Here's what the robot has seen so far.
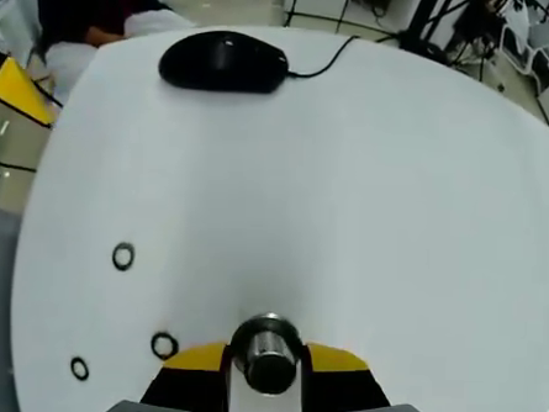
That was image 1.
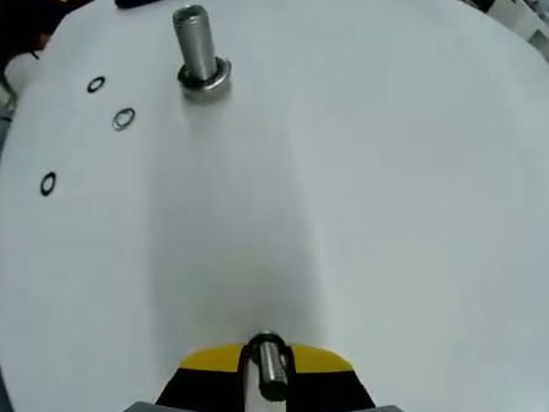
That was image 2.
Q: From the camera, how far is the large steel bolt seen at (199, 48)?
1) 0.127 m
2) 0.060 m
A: 1)
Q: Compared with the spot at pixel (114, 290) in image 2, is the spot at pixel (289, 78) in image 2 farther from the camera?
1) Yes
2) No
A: 1)
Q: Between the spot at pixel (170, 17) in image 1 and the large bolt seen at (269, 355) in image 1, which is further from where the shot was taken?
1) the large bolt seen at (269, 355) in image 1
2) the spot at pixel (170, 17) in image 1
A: 2)
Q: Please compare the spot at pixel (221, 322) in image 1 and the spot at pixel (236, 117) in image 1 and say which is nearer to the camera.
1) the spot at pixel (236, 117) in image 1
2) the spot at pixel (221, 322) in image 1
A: 2)
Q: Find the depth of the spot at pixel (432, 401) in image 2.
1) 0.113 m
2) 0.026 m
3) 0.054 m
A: 1)
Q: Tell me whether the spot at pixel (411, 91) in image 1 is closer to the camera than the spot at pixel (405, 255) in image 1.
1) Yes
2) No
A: 2)
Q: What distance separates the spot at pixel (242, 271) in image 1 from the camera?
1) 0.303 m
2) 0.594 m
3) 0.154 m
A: 3)
